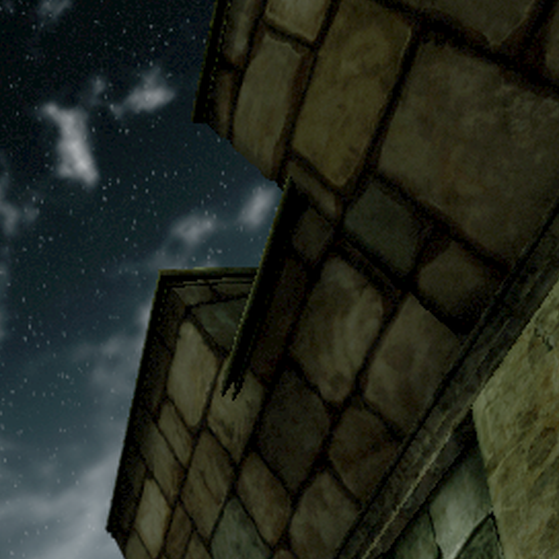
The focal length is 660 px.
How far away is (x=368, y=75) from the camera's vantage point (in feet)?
7.96

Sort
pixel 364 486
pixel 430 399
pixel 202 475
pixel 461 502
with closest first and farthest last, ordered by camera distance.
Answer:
pixel 461 502 → pixel 430 399 → pixel 364 486 → pixel 202 475

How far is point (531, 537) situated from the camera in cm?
148

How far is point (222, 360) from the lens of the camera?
11.4 feet

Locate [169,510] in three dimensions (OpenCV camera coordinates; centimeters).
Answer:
(-75, 157, 425)

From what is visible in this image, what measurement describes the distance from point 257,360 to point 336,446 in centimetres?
59

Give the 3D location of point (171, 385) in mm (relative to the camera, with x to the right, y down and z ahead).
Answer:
(-680, 663, 3944)

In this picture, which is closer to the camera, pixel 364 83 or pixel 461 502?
pixel 461 502

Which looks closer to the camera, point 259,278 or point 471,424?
point 471,424

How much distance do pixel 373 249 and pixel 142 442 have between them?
2.61 meters

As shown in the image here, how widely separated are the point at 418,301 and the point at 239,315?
5.12 ft

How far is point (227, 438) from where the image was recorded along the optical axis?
139 inches

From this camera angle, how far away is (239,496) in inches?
138

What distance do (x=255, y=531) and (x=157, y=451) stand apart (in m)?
1.10

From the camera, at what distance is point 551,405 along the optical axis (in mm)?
1572

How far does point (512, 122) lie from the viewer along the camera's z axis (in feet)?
6.68

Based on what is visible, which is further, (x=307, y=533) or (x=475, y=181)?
(x=307, y=533)

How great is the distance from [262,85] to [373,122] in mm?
667

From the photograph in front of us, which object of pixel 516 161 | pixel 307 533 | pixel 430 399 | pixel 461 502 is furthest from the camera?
pixel 307 533

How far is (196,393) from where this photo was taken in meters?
3.70

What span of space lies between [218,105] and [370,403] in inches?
60.6

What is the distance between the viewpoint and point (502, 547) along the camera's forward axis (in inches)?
62.0

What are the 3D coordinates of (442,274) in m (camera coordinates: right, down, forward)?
(0.52, 0.00, 2.28)
